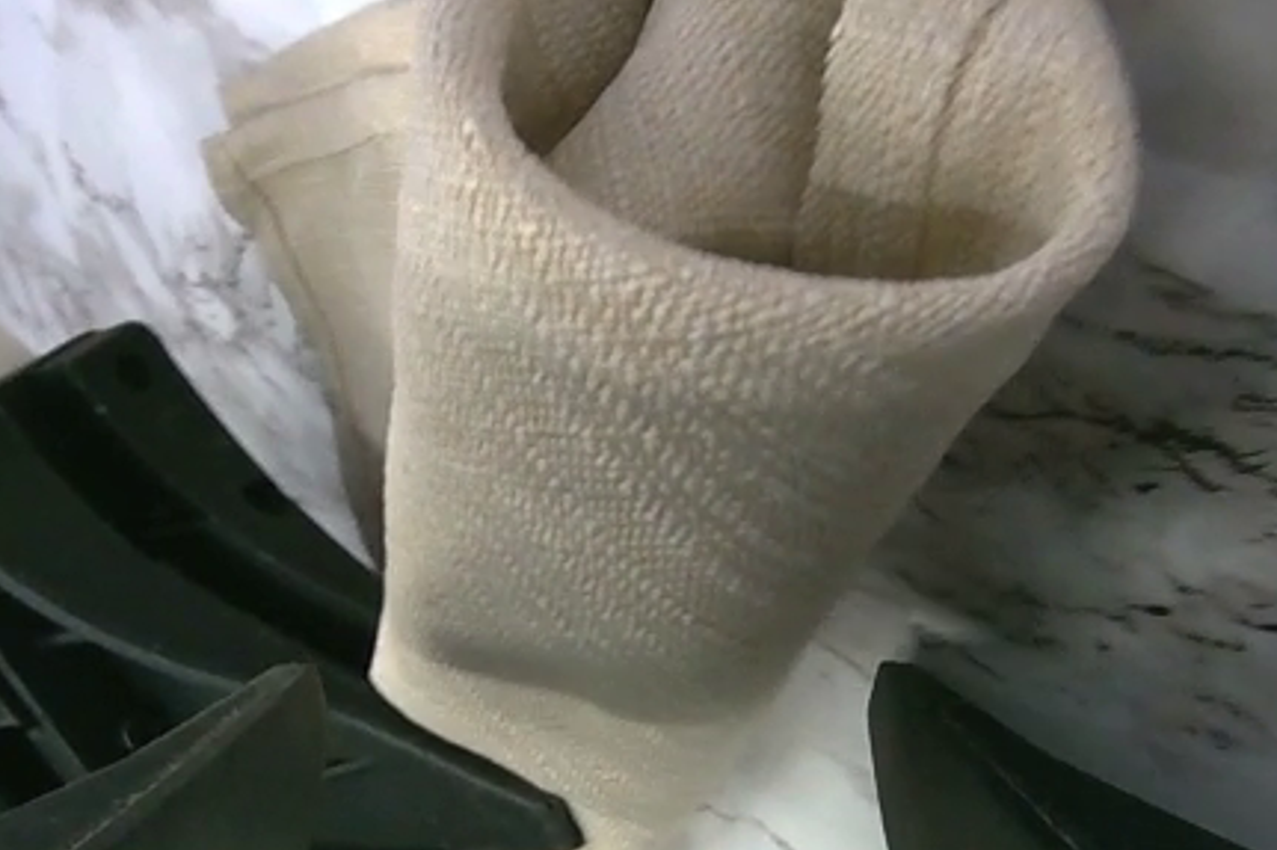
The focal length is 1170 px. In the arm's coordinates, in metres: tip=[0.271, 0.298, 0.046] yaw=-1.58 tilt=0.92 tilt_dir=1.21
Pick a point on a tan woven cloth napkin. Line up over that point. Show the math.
Tan woven cloth napkin: at (617, 401)
Spot straight below the gripper: (594, 693)
Error right in the picture ~ 0.026 m
Error up in the picture ~ 0.057 m
Picture right, in the arm's axes = (cos(yaw), sin(yaw)) = (cos(-1.58), sin(-1.58)) = (-0.009, -1.000)
Picture up, in the arm's axes = (-sin(yaw), cos(yaw)) = (1.000, -0.009)
Move = error right * picture right + error up * picture up = 0.026 * (-0.009, -1.000) + 0.057 * (1.000, -0.009) = (0.057, -0.027) m
New position = tip + move = (0.271, 0.298) + (0.057, -0.027) = (0.328, 0.271) m
Length of the move = sqrt(0.057**2 + (-0.027)**2) = 0.063 m
Lined up already (within 0.02 m)? 0.063 >= 0.02, so no
